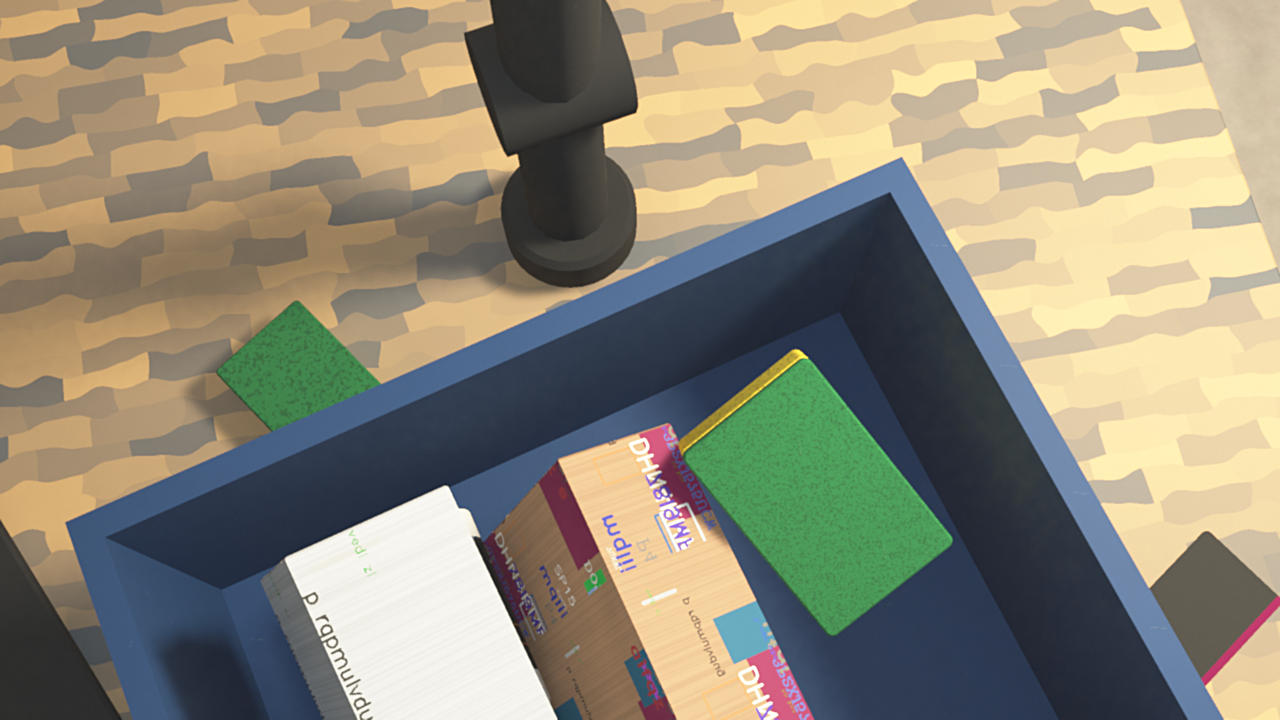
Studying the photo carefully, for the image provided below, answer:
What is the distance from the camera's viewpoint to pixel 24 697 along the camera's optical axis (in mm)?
712

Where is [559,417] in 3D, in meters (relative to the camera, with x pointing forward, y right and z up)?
(0.721, -0.042, -0.030)

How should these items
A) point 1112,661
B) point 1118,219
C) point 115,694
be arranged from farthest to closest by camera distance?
point 1118,219 → point 115,694 → point 1112,661

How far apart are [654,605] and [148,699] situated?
0.209 meters

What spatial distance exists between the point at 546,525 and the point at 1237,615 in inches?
15.22

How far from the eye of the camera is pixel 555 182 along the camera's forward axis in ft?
2.244

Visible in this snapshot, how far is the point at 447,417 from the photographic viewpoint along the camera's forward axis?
635 millimetres

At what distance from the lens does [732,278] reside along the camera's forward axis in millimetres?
634

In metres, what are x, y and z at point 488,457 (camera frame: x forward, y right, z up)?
(0.731, -0.081, -0.052)

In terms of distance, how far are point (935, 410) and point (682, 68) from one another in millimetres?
274

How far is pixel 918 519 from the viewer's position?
595 mm

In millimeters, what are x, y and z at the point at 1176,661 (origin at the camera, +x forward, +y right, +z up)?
(560, 219, -123)

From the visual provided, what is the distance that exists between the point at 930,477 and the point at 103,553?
0.422 m

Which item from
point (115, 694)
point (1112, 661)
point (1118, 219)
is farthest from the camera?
point (1118, 219)

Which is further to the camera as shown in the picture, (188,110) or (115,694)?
(188,110)

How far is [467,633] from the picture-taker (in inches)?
21.73

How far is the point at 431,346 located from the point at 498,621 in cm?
25.5

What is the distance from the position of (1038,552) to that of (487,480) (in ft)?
0.965

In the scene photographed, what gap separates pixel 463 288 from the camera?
0.788 meters

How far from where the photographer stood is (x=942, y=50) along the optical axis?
0.833 meters

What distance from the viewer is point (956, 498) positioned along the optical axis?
2.364ft

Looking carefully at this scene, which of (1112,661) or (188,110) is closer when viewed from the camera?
(1112,661)

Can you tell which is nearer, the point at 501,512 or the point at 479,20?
the point at 501,512
